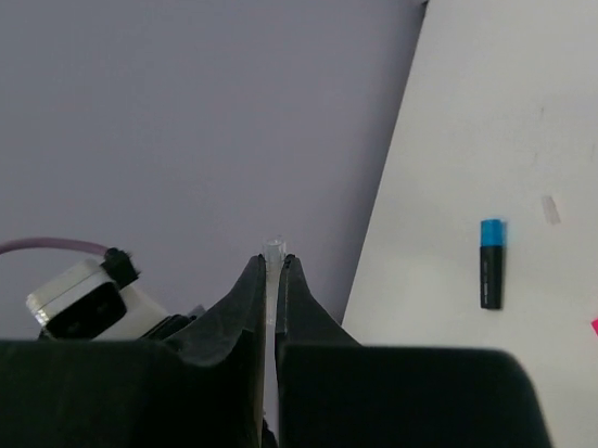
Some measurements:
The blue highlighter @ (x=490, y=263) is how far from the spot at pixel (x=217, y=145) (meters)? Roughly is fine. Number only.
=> 0.45
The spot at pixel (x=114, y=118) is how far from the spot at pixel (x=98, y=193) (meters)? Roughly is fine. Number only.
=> 0.12
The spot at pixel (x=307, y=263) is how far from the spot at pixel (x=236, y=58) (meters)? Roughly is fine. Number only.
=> 0.37
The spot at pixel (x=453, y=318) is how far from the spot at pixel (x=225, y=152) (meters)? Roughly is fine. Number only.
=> 0.43
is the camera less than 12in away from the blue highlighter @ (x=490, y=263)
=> No.
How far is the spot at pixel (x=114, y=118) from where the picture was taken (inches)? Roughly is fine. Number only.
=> 25
